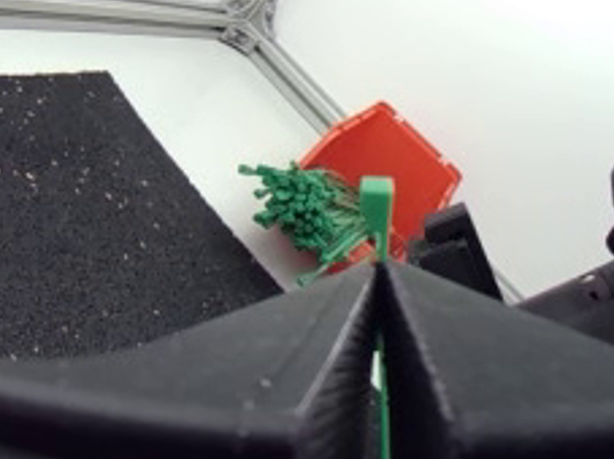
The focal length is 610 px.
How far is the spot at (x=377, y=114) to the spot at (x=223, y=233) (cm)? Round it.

Approximately 29 cm.

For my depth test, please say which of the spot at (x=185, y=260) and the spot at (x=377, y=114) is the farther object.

The spot at (x=377, y=114).

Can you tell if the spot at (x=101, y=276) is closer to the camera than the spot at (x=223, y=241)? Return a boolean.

True

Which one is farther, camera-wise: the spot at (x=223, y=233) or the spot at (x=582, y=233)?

The spot at (x=582, y=233).

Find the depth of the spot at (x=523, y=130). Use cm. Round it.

Approximately 81 cm.

